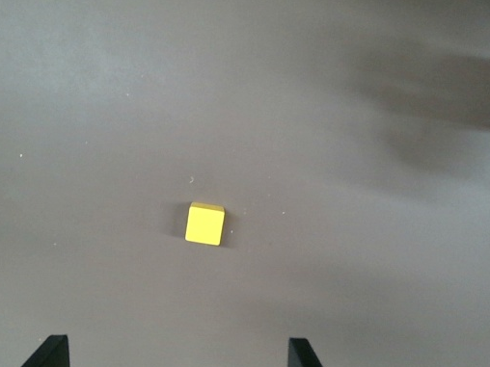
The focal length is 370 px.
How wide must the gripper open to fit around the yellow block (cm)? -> roughly 5.2 centimetres
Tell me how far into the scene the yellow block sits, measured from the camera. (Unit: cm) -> roughly 54.2 centimetres
